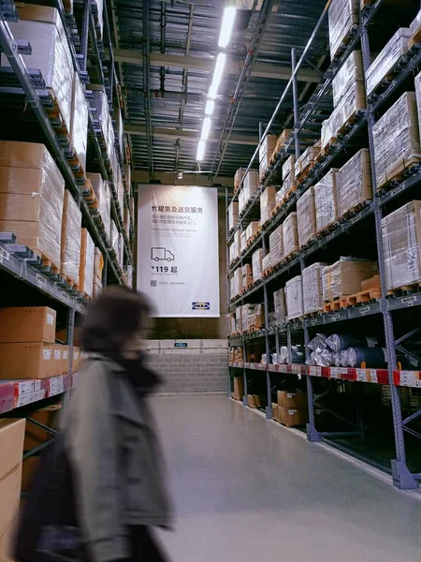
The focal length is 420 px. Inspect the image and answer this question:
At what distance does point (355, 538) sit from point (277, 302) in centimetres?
600

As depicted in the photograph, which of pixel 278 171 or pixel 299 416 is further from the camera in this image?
pixel 278 171

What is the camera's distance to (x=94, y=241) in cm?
704

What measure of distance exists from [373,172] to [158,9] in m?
6.53

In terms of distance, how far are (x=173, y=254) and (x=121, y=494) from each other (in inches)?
513

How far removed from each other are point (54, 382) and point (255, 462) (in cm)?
253

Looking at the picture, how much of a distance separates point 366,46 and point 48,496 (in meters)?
5.57

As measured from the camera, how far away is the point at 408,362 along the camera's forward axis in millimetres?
4648

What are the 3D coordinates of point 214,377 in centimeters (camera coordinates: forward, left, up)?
(1432, -14, -326)

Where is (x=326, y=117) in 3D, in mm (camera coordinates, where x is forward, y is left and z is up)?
(8680, -2361, 3336)

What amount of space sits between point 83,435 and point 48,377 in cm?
275

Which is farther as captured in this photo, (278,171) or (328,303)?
(278,171)

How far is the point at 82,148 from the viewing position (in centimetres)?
482

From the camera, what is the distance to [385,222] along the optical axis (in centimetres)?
441

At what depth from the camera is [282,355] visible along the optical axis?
8078mm

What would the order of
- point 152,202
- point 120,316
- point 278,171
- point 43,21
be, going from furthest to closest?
point 152,202 > point 278,171 > point 43,21 > point 120,316

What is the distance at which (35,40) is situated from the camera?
3.47 metres

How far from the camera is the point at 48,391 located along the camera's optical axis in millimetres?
3699

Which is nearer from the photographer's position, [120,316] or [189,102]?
[120,316]

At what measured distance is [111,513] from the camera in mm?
1216

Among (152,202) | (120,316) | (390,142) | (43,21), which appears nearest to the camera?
(120,316)

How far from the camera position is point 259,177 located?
10195mm

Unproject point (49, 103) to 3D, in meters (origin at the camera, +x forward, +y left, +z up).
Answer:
(3.46, 1.31, 1.44)
